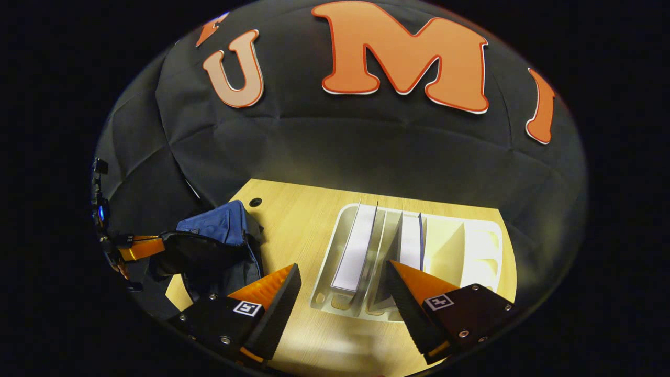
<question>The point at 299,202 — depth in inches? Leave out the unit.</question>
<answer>23.5</answer>
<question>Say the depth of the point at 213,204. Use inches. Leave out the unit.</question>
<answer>28.0</answer>
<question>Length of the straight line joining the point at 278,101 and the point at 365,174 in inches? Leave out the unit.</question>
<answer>13.7</answer>
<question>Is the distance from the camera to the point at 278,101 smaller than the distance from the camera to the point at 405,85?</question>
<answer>no</answer>
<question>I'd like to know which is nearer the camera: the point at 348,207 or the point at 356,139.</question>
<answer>point at 348,207</answer>
